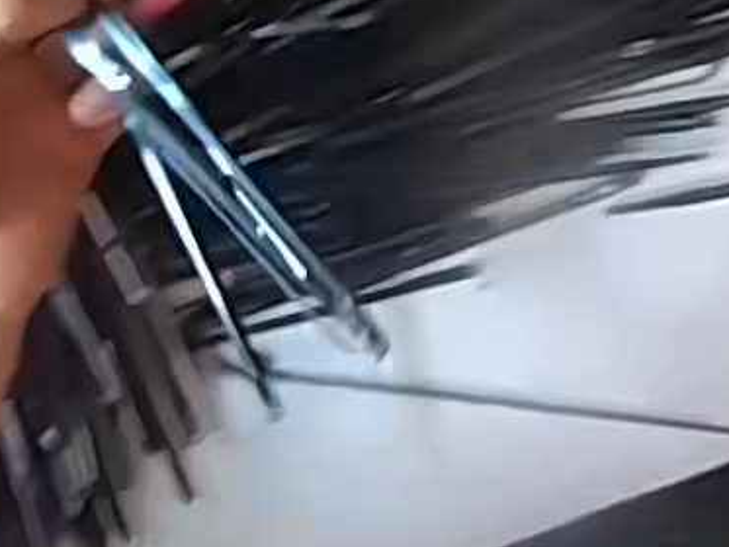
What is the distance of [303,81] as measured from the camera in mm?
358

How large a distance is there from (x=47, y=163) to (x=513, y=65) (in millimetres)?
143

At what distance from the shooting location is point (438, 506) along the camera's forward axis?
1.167 ft

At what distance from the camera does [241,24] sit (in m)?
0.362

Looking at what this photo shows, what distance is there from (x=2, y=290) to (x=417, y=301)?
0.419 feet

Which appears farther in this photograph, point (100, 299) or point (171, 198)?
point (100, 299)

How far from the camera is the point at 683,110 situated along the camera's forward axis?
1.182 feet

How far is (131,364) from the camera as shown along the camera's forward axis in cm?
35.8

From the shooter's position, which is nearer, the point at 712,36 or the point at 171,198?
the point at 171,198

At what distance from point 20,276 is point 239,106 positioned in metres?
0.094

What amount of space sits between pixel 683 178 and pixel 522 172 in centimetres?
4.7

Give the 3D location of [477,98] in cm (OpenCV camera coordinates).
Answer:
(3.4, -5.3, 36.2)

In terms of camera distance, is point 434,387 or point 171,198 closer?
point 171,198

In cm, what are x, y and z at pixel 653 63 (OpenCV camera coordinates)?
(8.6, -6.3, 36.1)

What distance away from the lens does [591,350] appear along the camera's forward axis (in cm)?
35.9

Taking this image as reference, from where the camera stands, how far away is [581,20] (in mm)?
361

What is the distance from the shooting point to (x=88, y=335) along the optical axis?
0.355 metres

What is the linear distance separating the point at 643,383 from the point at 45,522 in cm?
18.8

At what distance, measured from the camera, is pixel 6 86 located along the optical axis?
0.953 feet

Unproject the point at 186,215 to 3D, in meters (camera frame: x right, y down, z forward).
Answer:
(-0.046, -0.015, 0.300)

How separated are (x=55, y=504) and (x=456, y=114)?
0.566ft
